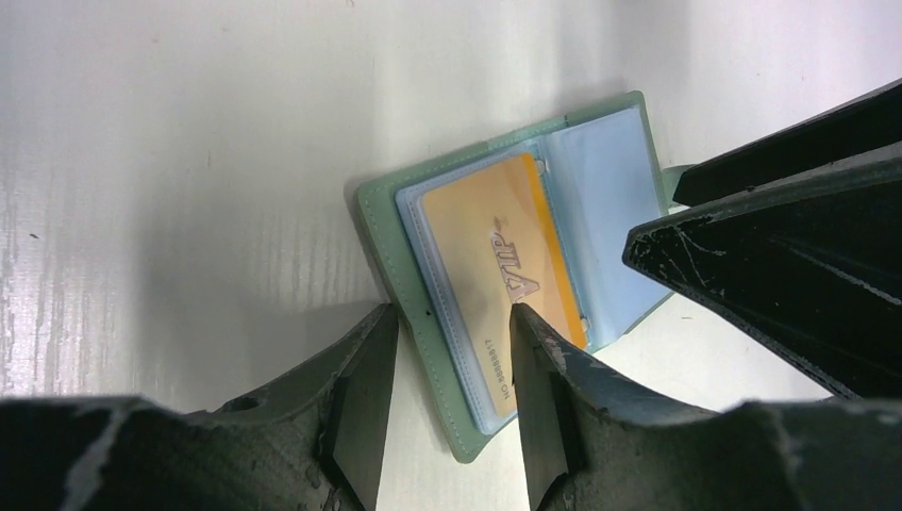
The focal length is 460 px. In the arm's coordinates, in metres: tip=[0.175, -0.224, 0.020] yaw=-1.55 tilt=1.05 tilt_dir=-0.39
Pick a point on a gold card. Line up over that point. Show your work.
Gold card: pixel (486, 210)
Where the gripper would land: (438, 312)
Gap right in the image ~ 0.020 m
Gap up in the image ~ 0.036 m
Image right, in the arm's axes = (cos(yaw), sin(yaw)) = (cos(-1.55), sin(-1.55)) = (0.021, -1.000)
Image up, in the arm's axes = (-sin(yaw), cos(yaw)) = (1.000, 0.021)
Move = gap right * image right + gap up * image up = 0.020 * (0.021, -1.000) + 0.036 * (1.000, 0.021) = (0.036, -0.019) m
Target = tip + move = (0.175, -0.224) + (0.036, -0.019) = (0.211, -0.243) m
Length of the move = sqrt(0.036**2 + (-0.019)**2) = 0.041 m
Lined up before the move (within 0.02 m)? 0.041 >= 0.02, so no
